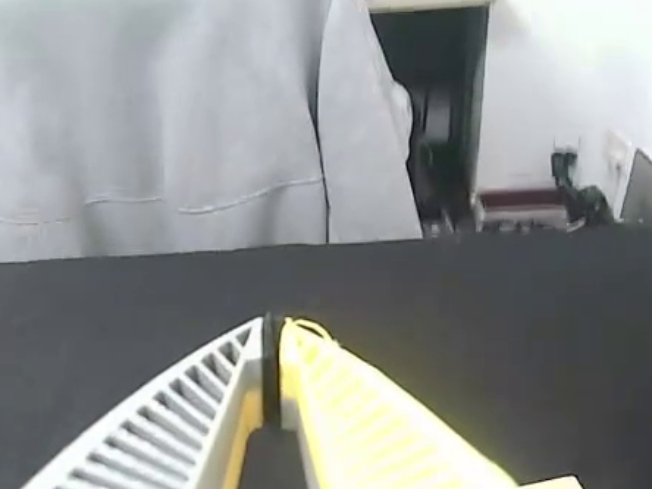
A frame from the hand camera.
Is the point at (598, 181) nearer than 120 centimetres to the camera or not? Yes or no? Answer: no
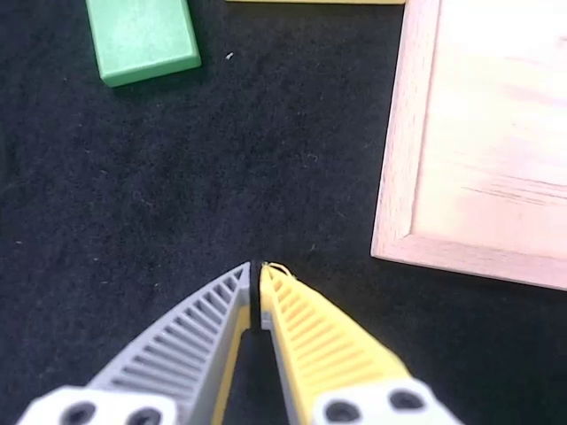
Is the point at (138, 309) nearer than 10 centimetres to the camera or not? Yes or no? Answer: no
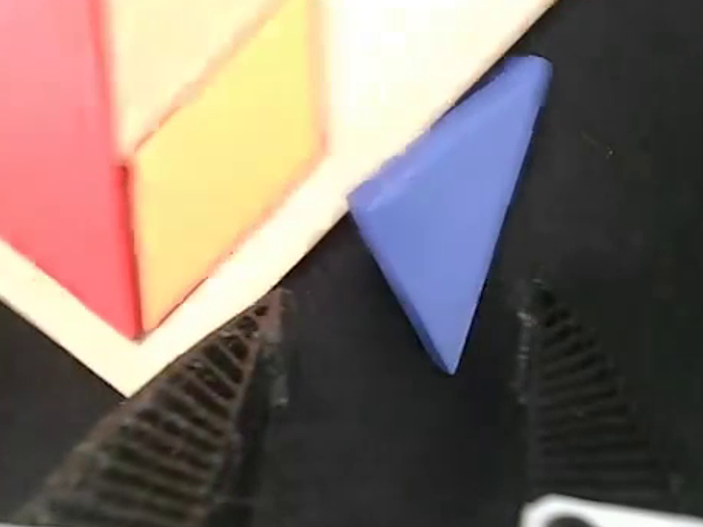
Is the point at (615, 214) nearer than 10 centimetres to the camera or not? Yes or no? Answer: no
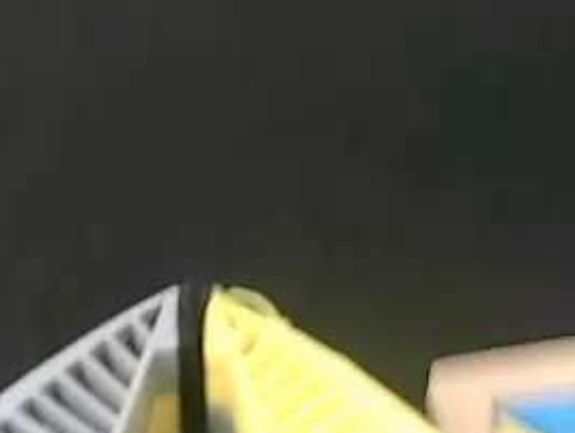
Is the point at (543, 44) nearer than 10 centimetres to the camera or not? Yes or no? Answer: no
